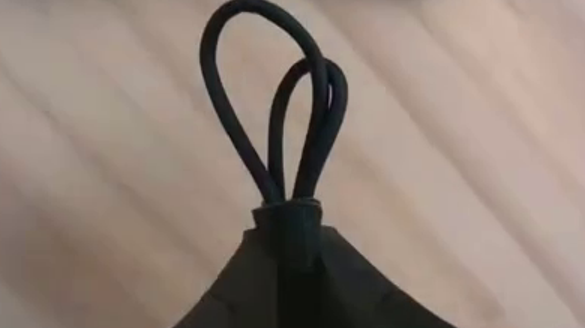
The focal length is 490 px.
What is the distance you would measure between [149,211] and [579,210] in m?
0.170

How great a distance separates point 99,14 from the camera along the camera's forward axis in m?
0.153

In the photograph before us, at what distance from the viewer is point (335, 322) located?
0.234ft

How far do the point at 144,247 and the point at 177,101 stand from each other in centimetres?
5.0

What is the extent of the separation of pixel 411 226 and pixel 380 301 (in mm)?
117

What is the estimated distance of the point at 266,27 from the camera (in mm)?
170

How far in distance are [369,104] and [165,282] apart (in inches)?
3.77

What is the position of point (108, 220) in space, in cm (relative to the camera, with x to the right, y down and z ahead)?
(-6.0, 1.9, 15.3)

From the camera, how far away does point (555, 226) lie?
205 millimetres

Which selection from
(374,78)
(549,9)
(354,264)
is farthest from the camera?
(549,9)

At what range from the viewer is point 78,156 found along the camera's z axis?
5.94 inches

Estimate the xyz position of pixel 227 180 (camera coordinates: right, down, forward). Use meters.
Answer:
(-0.023, 0.006, 0.165)

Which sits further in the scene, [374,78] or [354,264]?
[374,78]

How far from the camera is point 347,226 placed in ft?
0.586

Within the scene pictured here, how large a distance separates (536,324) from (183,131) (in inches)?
6.19

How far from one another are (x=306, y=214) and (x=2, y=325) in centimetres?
11.3

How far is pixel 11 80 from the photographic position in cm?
14.5

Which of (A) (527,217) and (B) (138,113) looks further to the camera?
(A) (527,217)

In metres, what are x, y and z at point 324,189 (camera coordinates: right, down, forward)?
(0.011, 0.009, 0.176)

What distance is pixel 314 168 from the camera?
0.105 meters

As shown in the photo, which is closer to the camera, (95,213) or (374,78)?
(95,213)

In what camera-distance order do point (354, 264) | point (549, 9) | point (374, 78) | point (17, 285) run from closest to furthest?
point (354, 264), point (17, 285), point (374, 78), point (549, 9)

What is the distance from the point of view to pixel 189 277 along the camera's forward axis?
0.161 metres
